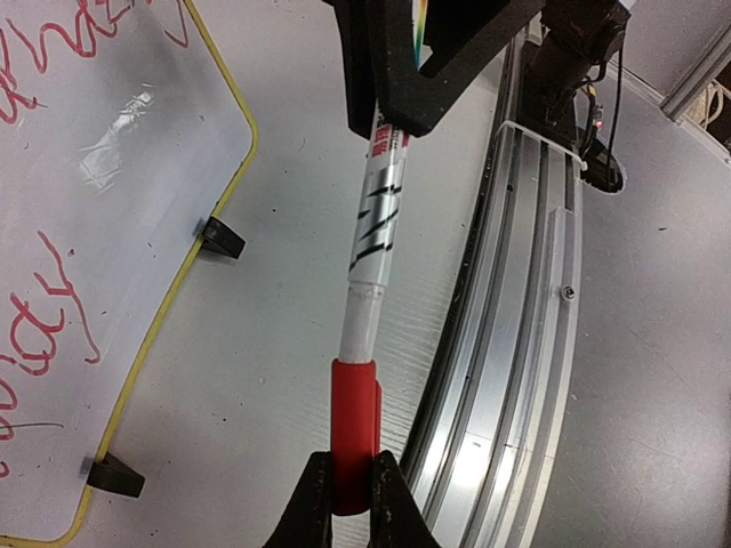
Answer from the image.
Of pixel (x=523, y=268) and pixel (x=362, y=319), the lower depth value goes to pixel (x=362, y=319).
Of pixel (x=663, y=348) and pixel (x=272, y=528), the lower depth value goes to pixel (x=272, y=528).
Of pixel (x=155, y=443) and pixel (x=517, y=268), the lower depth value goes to pixel (x=155, y=443).
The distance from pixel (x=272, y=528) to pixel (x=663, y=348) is 0.34 m.
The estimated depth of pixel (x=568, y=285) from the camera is 0.27 m.
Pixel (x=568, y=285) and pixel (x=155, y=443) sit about 0.30 m from each other.
